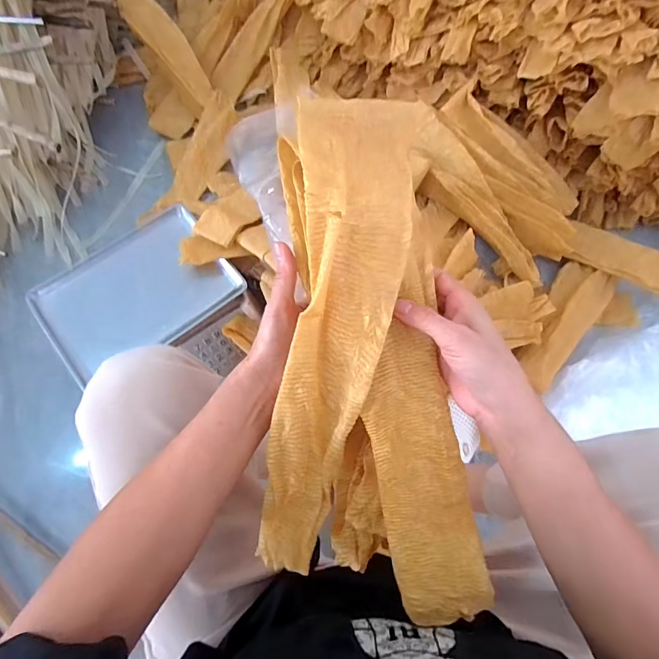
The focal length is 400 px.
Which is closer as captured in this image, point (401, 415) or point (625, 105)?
point (401, 415)

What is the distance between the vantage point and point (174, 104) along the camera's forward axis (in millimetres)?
937

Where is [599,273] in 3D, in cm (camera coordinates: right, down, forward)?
(55.8, -11.5, 82.6)

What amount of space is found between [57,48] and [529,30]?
0.922 m

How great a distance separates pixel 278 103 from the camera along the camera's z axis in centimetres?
87.0

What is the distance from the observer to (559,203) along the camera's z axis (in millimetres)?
835

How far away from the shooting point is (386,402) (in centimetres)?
32.0

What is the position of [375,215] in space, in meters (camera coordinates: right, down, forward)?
(0.032, -0.078, 0.275)

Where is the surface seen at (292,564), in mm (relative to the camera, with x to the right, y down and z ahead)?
(-31, 199, 339)

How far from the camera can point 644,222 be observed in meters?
0.925

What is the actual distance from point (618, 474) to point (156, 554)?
419mm

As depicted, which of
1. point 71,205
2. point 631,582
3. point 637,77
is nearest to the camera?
point 631,582

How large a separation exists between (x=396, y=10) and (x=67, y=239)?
81.0 centimetres

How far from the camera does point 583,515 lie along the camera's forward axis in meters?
0.274

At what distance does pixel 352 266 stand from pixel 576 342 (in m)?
0.685

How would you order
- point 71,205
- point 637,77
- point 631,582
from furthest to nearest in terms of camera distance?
point 71,205, point 637,77, point 631,582

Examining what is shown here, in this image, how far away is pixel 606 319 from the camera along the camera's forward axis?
82.8 cm

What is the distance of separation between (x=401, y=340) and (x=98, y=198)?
854mm

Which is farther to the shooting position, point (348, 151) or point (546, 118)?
point (546, 118)

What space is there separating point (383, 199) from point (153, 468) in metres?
0.252

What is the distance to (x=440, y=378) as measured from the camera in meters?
0.328

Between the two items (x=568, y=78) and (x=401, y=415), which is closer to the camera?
(x=401, y=415)

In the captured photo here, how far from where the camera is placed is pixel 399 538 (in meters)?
0.310
